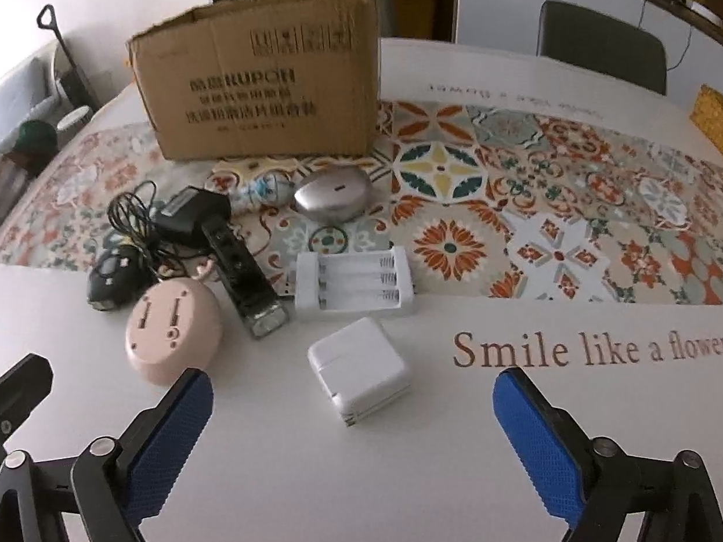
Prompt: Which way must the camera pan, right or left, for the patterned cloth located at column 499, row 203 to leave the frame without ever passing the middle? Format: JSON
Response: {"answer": "left"}

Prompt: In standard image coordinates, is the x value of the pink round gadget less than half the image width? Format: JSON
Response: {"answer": "yes"}

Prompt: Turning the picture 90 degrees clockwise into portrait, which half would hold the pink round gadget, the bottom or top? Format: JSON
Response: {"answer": "top"}

